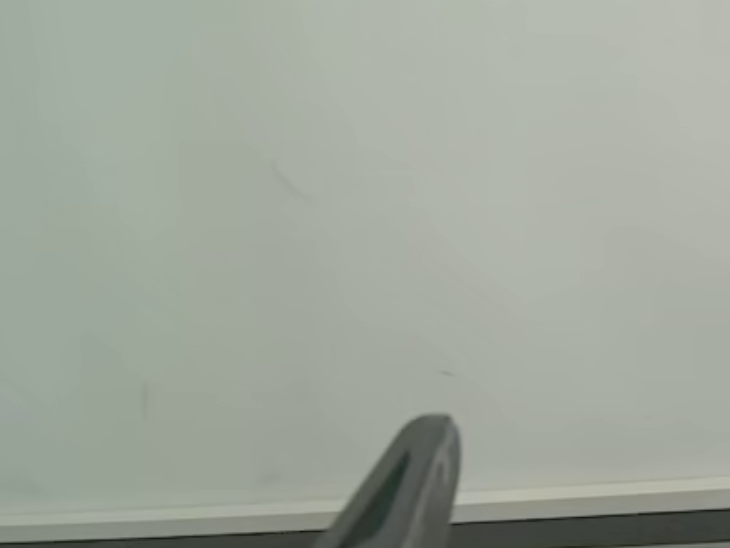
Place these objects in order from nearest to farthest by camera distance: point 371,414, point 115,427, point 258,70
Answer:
point 258,70
point 371,414
point 115,427

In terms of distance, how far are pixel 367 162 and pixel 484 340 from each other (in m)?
0.159

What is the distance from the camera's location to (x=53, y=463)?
919 millimetres

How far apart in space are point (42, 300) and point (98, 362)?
0.067 metres

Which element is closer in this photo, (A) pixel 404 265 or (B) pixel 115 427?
(A) pixel 404 265

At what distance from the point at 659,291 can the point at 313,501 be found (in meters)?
0.401

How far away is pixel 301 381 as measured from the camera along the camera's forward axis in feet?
2.504

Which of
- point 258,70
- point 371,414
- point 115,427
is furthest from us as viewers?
point 115,427

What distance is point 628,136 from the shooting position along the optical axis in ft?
1.841

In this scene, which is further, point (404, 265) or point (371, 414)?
point (371, 414)

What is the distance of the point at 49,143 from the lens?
732mm

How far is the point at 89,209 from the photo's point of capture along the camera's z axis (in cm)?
75.0

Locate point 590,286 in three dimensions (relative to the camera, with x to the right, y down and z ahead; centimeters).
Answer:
(16.1, 0.6, 62.2)

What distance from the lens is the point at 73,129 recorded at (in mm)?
718

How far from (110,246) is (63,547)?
0.386 metres

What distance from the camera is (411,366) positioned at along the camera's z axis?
71.6 centimetres

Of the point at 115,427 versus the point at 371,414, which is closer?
the point at 371,414

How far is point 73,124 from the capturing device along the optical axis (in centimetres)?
71.6

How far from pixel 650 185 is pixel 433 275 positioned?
0.602 ft

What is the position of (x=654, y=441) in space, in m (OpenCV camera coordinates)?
(0.230, 0.135, 0.666)

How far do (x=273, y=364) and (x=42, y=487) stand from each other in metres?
0.328

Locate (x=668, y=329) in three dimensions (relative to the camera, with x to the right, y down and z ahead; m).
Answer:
(0.222, 0.038, 0.616)

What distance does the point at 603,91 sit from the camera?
1.817 feet
